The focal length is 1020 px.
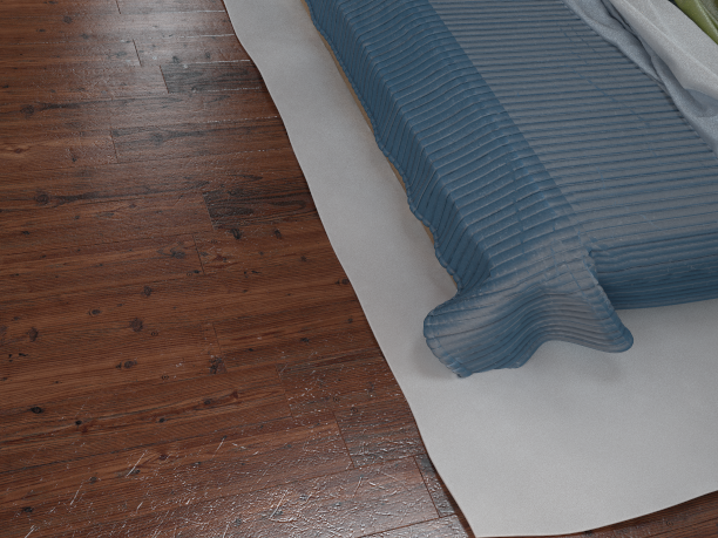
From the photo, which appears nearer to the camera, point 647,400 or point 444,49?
point 647,400

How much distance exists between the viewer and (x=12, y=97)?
2568 millimetres

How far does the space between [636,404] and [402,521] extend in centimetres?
57

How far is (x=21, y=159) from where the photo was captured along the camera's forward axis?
2407 mm

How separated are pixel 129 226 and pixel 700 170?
1287mm

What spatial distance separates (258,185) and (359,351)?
21.5 inches

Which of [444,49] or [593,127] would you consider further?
[444,49]

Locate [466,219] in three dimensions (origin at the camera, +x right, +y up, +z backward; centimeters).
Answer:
(23, 11, -217)

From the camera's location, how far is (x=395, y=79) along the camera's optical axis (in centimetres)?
249

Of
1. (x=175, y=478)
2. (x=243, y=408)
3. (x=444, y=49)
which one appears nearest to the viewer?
(x=175, y=478)

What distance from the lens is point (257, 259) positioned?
2.29 metres

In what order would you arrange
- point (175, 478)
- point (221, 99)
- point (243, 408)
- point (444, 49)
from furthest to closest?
point (221, 99) > point (444, 49) > point (243, 408) > point (175, 478)

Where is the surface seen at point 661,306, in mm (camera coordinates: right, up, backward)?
(667, -82, -2256)

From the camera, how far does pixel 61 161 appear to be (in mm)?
2425

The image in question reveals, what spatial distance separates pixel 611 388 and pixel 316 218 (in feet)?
2.54

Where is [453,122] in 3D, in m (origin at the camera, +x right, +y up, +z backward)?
(0.22, 0.34, -2.34)

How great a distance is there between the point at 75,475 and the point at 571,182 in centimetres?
113

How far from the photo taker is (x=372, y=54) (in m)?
2.58

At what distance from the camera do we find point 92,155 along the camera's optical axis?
8.06 feet

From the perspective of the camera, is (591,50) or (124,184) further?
(591,50)

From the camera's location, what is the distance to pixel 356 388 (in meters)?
2.07

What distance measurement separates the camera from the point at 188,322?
213cm

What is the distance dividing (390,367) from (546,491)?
39cm
